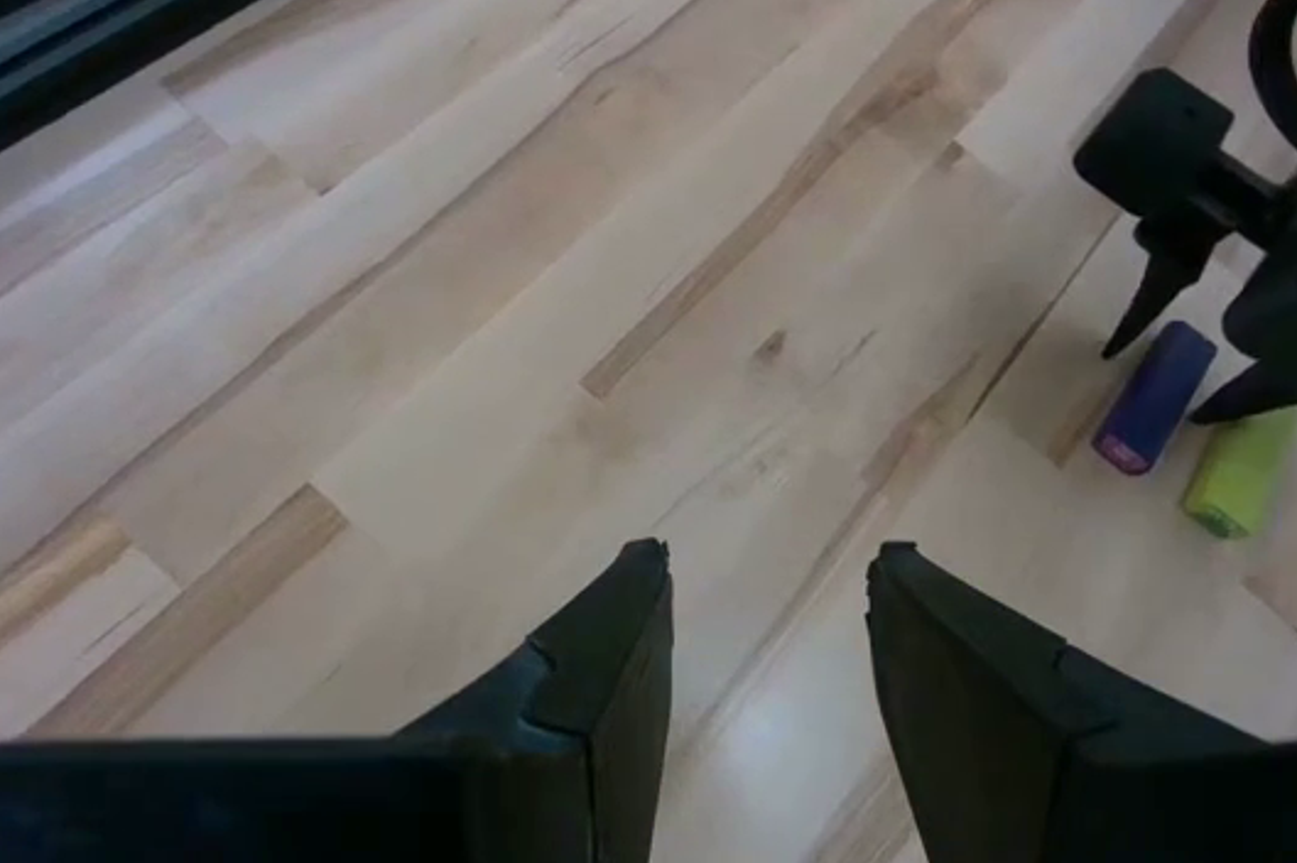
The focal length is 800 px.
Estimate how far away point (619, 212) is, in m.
0.347
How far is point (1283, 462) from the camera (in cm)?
36.0
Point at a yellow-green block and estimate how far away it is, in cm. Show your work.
Pixel: (1229, 491)
Opposite edges: (1204, 455), (1278, 480)
Size in the image = √((1278 - 1204)² + (480 - 455)²) = 78 px
True size ≈ 3.2 cm
Depth = focal length · true size / size in the image = 800 · 3.2 / 78 = 32.8 cm
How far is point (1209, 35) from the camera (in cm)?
45.0
